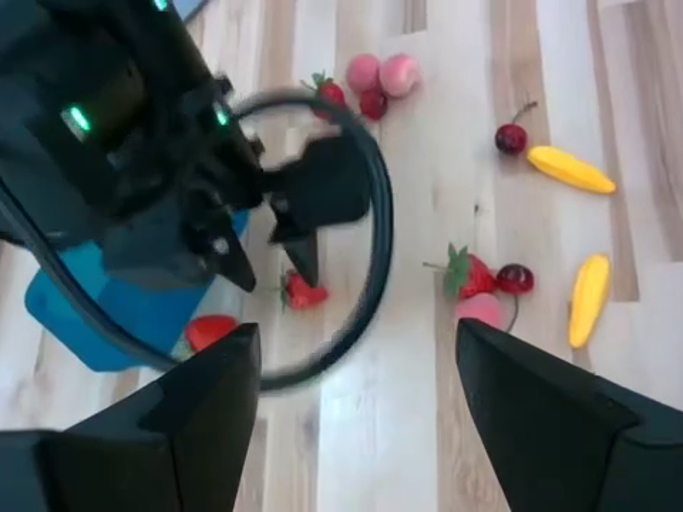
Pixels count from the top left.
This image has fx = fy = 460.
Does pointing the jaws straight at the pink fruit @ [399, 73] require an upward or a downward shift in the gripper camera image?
up
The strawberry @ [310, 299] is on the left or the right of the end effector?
left
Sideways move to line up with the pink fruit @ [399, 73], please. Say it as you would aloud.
right by six centimetres
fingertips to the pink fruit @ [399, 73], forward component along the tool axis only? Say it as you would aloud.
thirty-two centimetres
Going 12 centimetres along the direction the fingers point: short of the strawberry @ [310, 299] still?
yes
